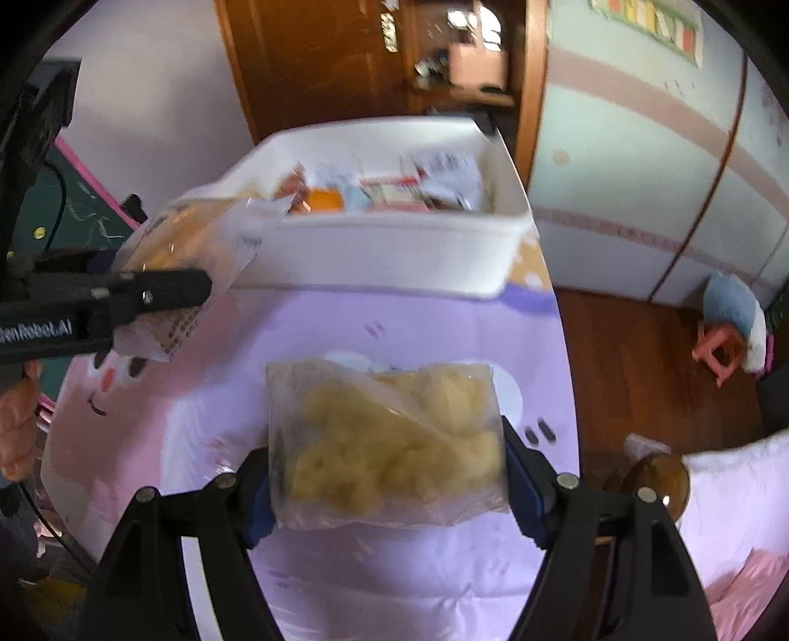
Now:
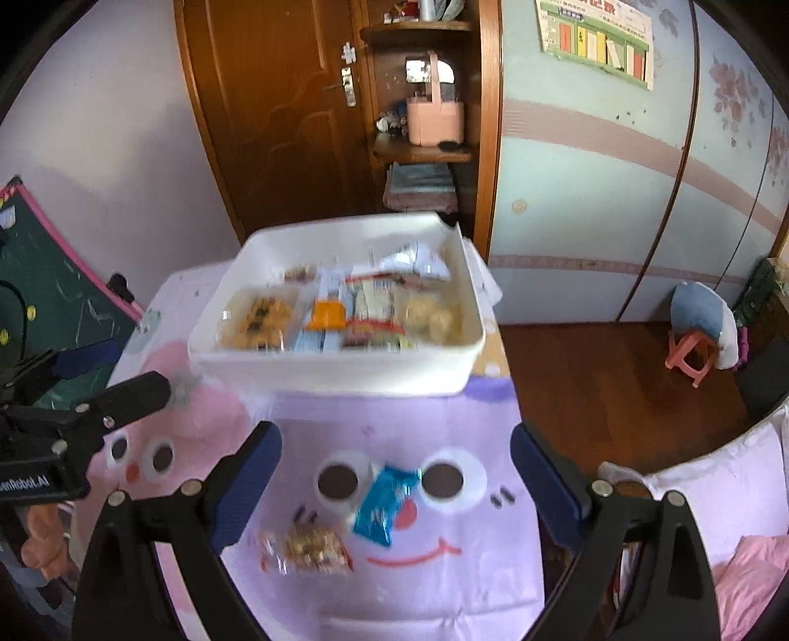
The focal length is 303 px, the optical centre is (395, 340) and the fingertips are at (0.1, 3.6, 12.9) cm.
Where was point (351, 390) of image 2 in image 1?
[360, 282]
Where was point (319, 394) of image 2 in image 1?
[322, 284]
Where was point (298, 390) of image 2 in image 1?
[298, 276]
